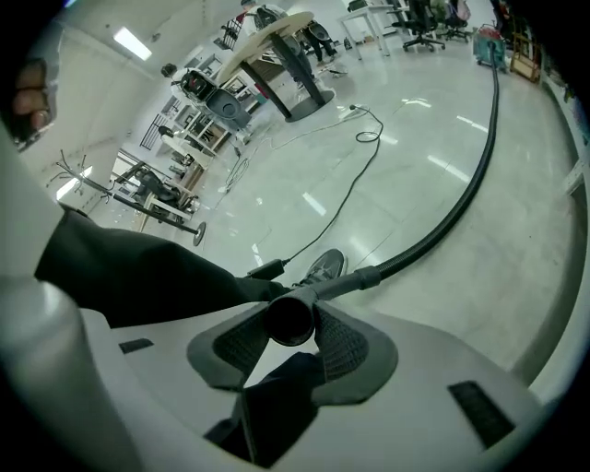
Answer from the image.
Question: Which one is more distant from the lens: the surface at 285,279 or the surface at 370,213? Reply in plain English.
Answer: I think the surface at 285,279.

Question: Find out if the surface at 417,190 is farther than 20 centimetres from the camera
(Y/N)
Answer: Y

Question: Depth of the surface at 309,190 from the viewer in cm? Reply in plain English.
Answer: I'd estimate 66.9 centimetres.

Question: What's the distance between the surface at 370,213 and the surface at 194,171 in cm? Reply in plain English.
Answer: About 436.8 centimetres apart.

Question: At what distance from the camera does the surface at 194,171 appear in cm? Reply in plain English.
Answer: Estimated at 320.2 centimetres.

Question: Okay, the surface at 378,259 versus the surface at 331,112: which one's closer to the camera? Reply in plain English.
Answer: The surface at 378,259 is closer.

